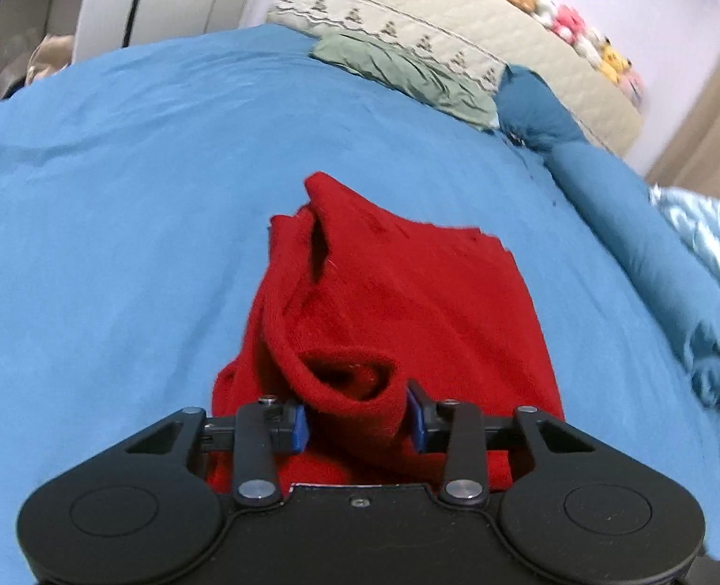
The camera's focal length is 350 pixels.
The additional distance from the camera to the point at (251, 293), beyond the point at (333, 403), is 9.4cm.
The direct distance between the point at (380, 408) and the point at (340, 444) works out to 2.7cm.
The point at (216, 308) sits 18.6cm from the camera.
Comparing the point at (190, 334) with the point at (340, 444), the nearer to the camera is the point at (340, 444).
